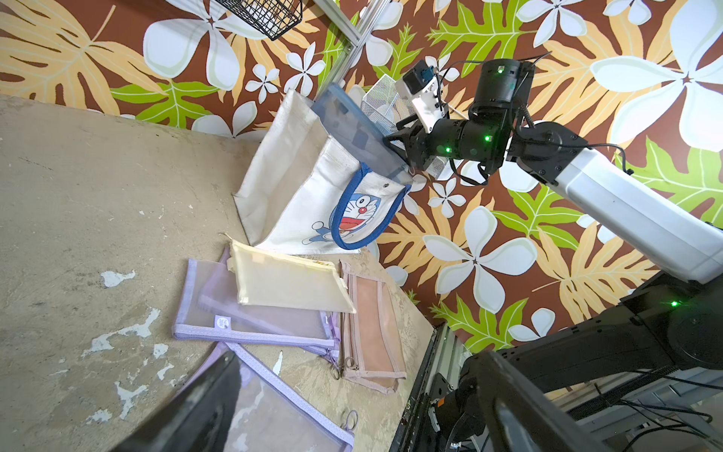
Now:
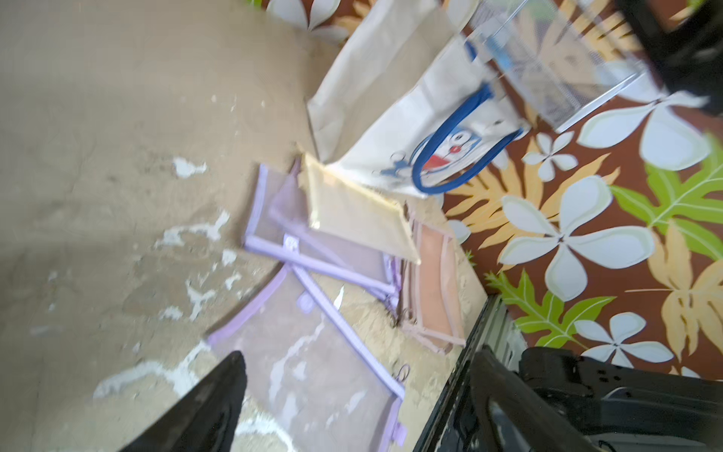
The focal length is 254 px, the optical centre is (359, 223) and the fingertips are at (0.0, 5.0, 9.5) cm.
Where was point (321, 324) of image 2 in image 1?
[260, 393]
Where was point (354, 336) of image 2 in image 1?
[297, 396]
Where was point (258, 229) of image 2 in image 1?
[189, 317]
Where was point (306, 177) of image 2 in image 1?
[234, 260]
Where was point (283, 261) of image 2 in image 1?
[216, 341]
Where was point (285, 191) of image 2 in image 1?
[216, 278]
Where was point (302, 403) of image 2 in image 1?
out of view
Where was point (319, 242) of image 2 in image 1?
[252, 316]
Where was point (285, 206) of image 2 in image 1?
[216, 291]
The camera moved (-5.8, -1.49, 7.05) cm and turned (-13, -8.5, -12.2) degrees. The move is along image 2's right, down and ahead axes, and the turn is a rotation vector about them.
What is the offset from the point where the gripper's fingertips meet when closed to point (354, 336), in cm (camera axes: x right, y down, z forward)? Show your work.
In image 1: (297, 396)
Lens distortion: small
Without the rotation = (297, 396) rotated by (13, 8.5, 12.2) degrees = (316, 308)
Parallax in x = 316 - 354 = -38 px
Pixels from centre = 316 - 359 = -43 px
Depth = (focal length * move right - pixels from centre * move ahead) / parallax = (254 * (-5.8) - (-43) * 7.05) / (-38) = (-1473.2 - (-303.15)) / (-38) = -1170.05 / (-38) = 30.8 cm
Right of the camera ≈ -0.6 cm
Down from the camera ≈ 12.9 cm
From the fingertips = (right, down, depth) - fingertips = (-0.6, 12.9, 30.8) - (0.0, 5.0, 9.5) = (-0.6, 7.9, 21.3) cm
Would the fingertips close on that exact spot? no
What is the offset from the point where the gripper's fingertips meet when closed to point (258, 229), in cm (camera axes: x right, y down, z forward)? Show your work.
In image 1: (189, 317)
Lens distortion: small
Without the rotation = (189, 317) rotated by (13, 8.5, 12.2) degrees = (236, 222)
Parallax in x = 236 - 258 = -22 px
Pixels from centre = 236 - 359 = -123 px
Depth = (focal length * move right - pixels from centre * move ahead) / parallax = (254 * (-5.8) - (-123) * 7.05) / (-22) = (-1473.2 - (-867.15)) / (-22) = -606.05 / (-22) = 27.5 cm
Right of the camera = (x - centre x) * depth / focal length = (258 - 359) * 27.5 / 254 = -10.9 cm
Down from the camera = (y - centre y) * depth / focal length = (229 - 223) * 27.5 / 254 = 0.6 cm
From the fingertips = (right, down, depth) - fingertips = (-10.9, 0.6, 27.5) - (0.0, 5.0, 9.5) = (-10.9, -4.4, 18.0) cm
Would the fingertips close on that exact spot? no
